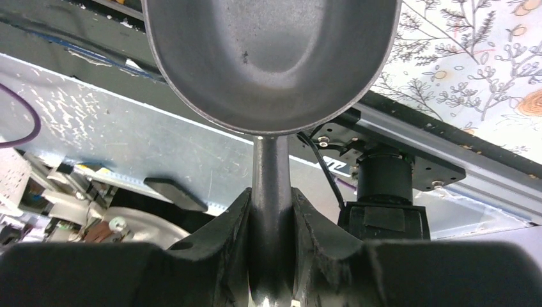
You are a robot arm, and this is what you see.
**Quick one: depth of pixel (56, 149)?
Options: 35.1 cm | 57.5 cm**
57.5 cm

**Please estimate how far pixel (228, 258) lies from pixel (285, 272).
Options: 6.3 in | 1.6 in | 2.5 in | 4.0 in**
1.6 in

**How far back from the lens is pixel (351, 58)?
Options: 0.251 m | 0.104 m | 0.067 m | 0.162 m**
0.104 m

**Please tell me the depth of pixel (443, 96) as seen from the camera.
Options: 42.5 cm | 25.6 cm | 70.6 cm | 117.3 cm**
25.6 cm

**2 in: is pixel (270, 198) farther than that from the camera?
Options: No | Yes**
Yes

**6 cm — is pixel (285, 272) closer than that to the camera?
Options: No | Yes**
No

